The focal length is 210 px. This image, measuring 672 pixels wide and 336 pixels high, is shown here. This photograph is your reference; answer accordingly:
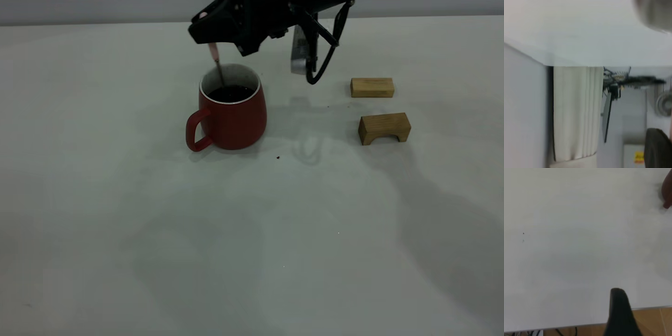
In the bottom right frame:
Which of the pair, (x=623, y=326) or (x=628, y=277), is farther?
(x=628, y=277)

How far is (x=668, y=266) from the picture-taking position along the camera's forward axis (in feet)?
1.678

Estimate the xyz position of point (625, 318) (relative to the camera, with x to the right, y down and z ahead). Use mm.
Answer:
(16, 29, 93)

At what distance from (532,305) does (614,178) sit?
41.4 centimetres

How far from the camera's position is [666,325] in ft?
4.549

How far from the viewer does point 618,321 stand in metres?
0.090

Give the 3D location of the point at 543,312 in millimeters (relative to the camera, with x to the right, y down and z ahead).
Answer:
(-96, 130, 458)

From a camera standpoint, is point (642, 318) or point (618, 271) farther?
point (642, 318)

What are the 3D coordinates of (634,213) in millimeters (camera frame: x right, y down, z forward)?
(123, -101, 574)

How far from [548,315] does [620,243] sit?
241 millimetres

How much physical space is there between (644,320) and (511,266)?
3.681 ft

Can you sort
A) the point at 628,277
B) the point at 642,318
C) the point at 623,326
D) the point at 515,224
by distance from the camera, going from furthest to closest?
1. the point at 642,318
2. the point at 515,224
3. the point at 628,277
4. the point at 623,326

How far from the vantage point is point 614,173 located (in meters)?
0.632

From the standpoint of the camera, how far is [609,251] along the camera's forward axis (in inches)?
20.61

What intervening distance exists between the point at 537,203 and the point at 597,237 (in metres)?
0.192

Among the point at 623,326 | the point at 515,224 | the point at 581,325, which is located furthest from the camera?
the point at 515,224

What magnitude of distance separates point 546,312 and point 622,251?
227mm

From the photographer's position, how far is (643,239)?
0.541 m

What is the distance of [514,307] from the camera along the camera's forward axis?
46.0cm

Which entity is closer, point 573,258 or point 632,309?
point 632,309

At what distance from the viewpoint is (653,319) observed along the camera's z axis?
1.398 m

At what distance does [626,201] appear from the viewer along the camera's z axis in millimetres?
591

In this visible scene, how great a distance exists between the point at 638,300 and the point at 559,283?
0.180 meters
